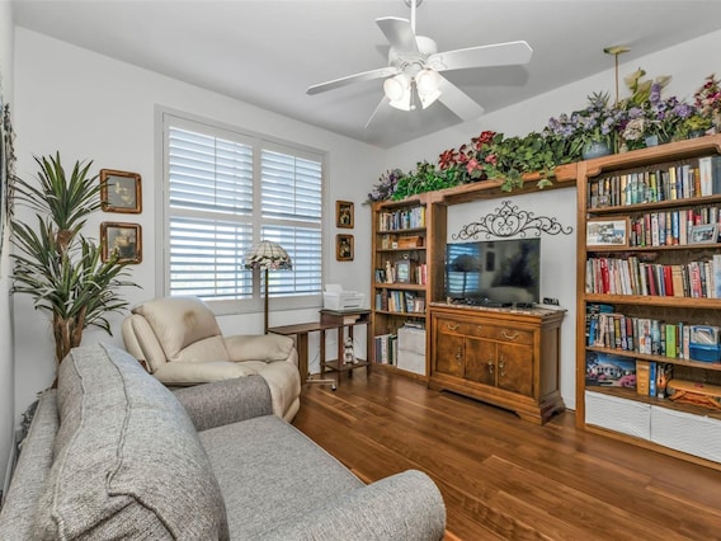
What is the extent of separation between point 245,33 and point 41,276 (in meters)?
2.14

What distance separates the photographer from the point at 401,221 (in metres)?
4.23

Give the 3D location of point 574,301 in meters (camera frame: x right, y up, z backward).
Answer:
(1.81, -0.26, -3.15)

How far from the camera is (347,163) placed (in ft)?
14.2

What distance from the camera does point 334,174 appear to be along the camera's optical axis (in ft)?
13.8

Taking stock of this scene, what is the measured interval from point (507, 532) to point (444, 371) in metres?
1.83

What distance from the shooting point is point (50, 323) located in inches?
96.9

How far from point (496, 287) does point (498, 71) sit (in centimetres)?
177

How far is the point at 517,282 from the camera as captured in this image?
3.15m

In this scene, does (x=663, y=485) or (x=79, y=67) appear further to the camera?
(x=79, y=67)

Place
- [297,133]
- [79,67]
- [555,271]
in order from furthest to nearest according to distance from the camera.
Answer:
[297,133] > [555,271] > [79,67]

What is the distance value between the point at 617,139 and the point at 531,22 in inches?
41.5

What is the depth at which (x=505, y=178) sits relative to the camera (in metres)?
3.10

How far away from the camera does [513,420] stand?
2.90 metres

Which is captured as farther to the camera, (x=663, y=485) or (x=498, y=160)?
(x=498, y=160)

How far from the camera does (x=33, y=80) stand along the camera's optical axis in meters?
2.40

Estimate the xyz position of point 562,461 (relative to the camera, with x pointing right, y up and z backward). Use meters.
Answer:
(1.26, -1.19, -2.31)

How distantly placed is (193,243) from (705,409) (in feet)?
12.9

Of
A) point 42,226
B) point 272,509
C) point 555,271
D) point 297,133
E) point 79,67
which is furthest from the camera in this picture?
point 297,133

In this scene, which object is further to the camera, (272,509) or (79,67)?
(79,67)

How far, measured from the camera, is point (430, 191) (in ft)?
12.4

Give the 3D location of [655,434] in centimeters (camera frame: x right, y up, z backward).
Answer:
(194, -108, -246)

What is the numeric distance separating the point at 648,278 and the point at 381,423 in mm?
2158
